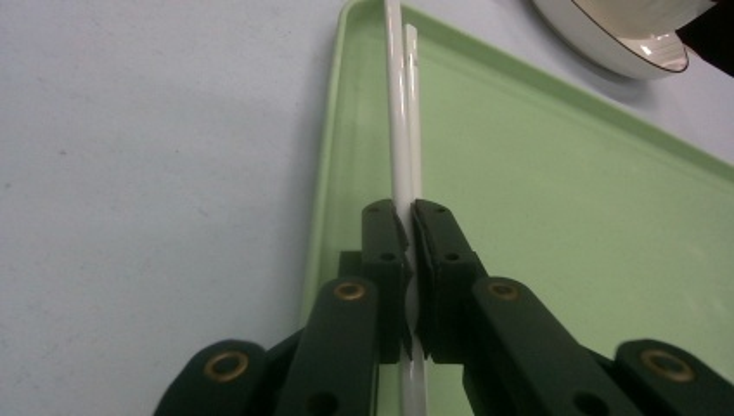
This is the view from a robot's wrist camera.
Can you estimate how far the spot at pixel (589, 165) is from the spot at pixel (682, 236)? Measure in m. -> I get 0.077 meters.
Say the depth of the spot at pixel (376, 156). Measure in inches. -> Roughly 5.9 inches.
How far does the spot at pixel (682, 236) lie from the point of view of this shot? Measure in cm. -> Its depth is about 22.9 centimeters.
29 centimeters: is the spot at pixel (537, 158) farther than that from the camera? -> no
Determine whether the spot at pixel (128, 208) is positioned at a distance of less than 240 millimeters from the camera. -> yes
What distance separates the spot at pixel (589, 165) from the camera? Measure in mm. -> Close to 219 millimeters.
